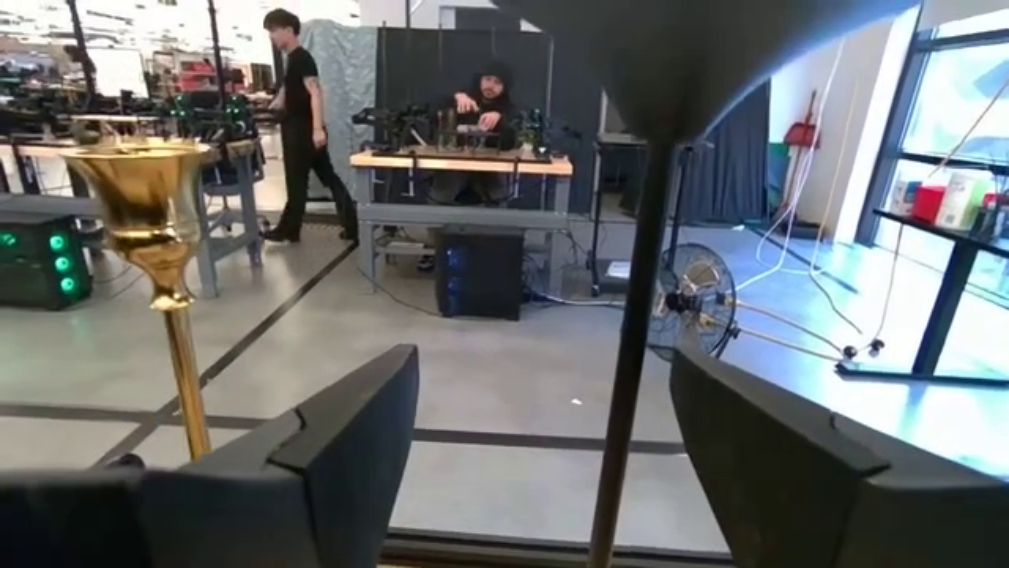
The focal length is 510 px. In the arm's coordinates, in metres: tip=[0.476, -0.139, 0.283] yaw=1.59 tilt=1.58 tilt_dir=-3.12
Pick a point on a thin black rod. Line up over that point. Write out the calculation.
Thin black rod: pixel (653, 210)
Going straight down, the gripper lands at: (551, 366)
Error right in the picture ~ 0.019 m
Error up in the picture ~ 0.000 m
Picture right, in the arm's axes = (cos(yaw), sin(yaw)) = (cos(1.59), sin(1.59)) = (-0.019, 1.000)
Picture up, in the arm's axes = (-sin(yaw), cos(yaw)) = (-1.000, -0.019)
Move = error right * picture right + error up * picture up = 0.019 * (-0.019, 1.000) + 0.000 * (-1.000, -0.019) = (0.000, 0.019) m
Target = tip + move = (0.476, -0.139) + (0.000, 0.019) = (0.476, -0.120) m
Distance to move = sqrt(0.000**2 + 0.019**2) = 0.019 m
Lined up before moving (within 0.02 m)? 0.019 < 0.02, so yes
